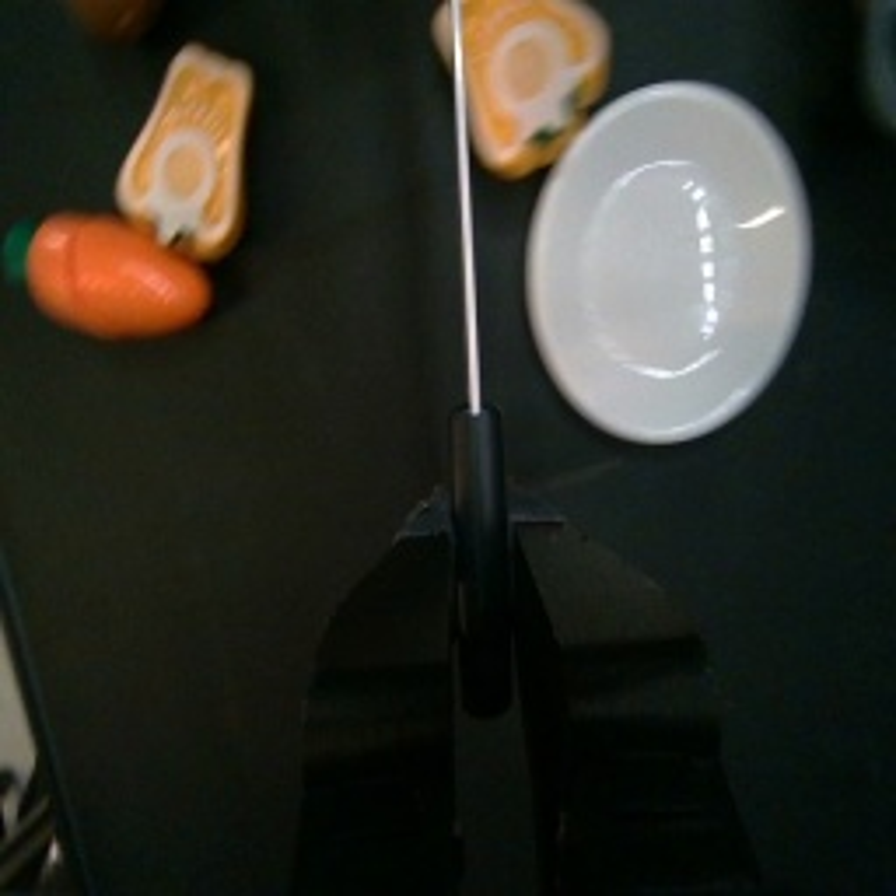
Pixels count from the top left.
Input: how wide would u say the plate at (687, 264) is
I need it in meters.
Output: Around 0.106m
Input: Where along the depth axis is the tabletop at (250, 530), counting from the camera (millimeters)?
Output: Around 256mm
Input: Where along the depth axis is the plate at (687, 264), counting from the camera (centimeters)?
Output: Around 21.4cm
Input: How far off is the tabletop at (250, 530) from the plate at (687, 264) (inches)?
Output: Around 8.2in
